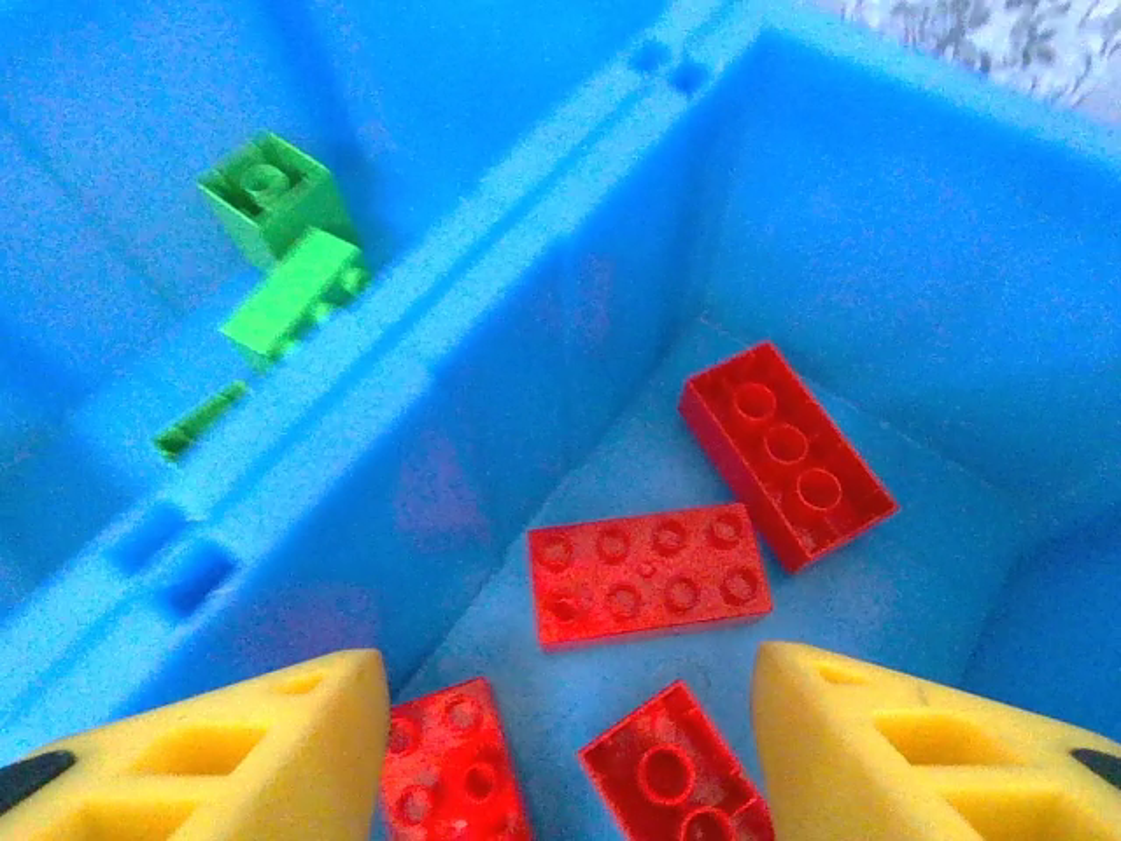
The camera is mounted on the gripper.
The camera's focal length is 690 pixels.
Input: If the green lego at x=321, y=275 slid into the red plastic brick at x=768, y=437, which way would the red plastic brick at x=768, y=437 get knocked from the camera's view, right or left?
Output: Right.
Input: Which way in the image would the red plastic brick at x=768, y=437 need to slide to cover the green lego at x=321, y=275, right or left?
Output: Left.
